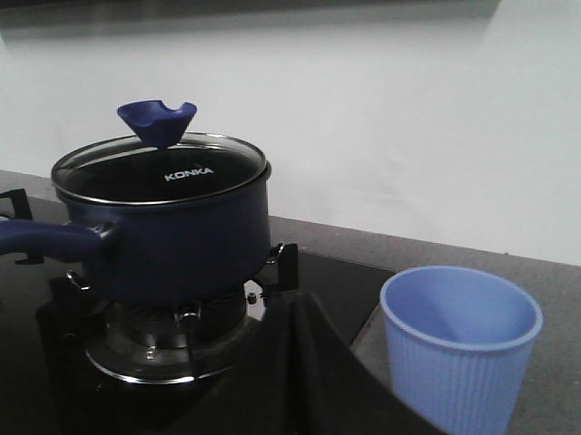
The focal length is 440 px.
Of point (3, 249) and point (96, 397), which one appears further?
point (96, 397)

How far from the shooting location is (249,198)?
0.336 meters

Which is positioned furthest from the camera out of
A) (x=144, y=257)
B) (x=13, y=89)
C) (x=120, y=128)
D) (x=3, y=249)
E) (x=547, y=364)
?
(x=13, y=89)

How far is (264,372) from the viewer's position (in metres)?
0.077

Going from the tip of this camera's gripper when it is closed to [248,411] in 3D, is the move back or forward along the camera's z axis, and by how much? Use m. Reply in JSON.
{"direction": "back", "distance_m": 0.052}

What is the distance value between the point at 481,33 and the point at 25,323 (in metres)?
0.531

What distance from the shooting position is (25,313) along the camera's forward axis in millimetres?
447

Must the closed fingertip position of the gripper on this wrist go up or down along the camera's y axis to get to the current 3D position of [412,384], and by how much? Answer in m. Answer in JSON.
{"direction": "down", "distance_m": 0.063}

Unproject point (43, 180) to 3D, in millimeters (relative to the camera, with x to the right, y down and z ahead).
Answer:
(-497, -54, 888)

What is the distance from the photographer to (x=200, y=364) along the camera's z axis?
0.342 m

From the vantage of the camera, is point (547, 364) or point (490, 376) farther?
point (547, 364)

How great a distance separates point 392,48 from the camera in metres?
0.499

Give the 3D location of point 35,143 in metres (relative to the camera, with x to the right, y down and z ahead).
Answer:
(-0.512, -0.128, 0.890)

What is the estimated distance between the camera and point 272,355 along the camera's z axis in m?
0.083

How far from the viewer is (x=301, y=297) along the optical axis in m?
0.112

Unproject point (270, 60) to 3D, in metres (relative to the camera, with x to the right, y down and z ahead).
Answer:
(-0.030, -0.192, 0.577)

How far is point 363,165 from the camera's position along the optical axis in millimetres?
563

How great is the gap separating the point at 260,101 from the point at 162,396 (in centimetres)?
40.1

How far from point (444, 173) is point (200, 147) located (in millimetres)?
289

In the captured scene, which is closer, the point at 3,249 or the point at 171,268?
the point at 3,249

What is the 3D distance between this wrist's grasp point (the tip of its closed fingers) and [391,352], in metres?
0.150

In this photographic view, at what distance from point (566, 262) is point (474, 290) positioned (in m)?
0.281

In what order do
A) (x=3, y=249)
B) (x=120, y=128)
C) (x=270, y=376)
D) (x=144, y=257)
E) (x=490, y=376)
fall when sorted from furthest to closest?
(x=120, y=128) > (x=144, y=257) > (x=3, y=249) > (x=490, y=376) > (x=270, y=376)

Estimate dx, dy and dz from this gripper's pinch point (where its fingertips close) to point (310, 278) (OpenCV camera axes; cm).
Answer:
(1.6, 4.3, 35.5)

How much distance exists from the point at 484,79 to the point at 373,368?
0.313 metres

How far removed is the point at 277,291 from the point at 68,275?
0.605 ft

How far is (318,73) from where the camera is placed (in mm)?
551
